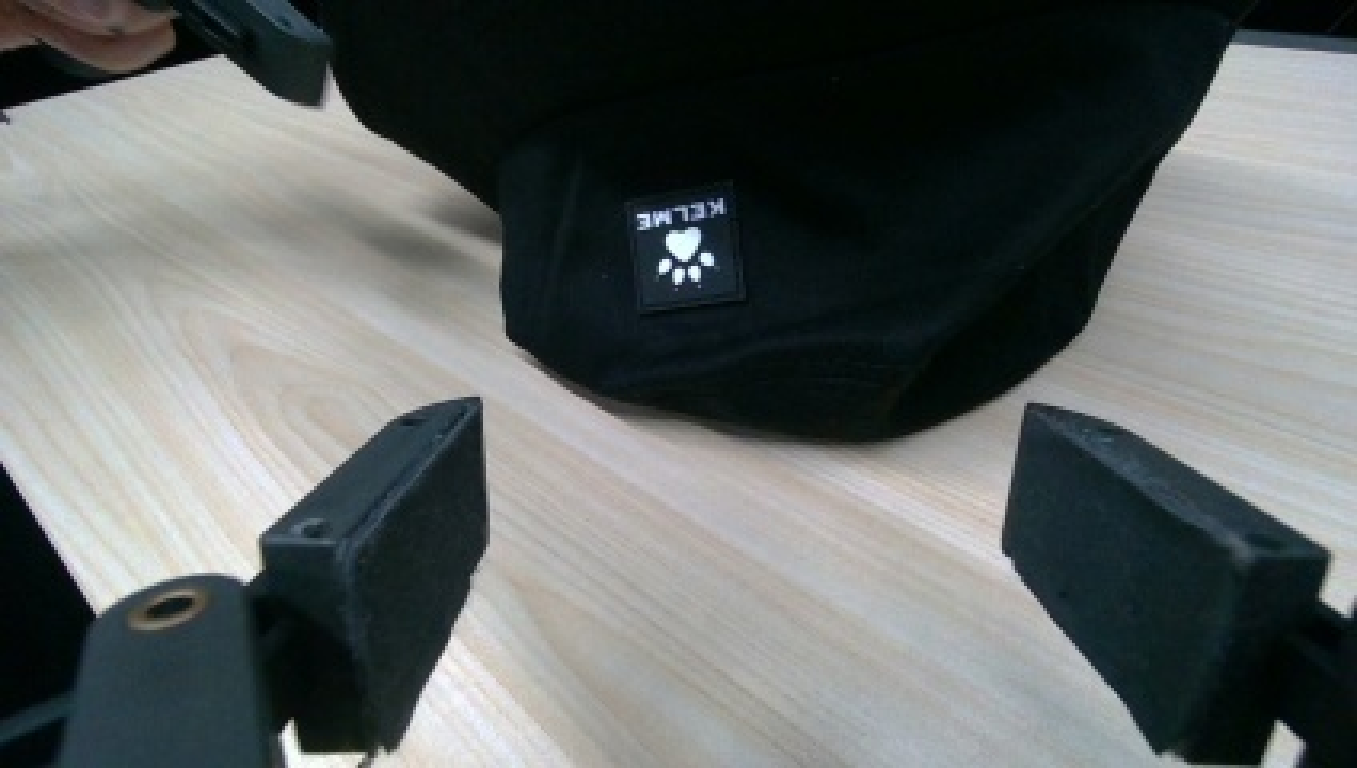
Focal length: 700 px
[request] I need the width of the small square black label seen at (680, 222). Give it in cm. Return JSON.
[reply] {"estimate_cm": 2.9}
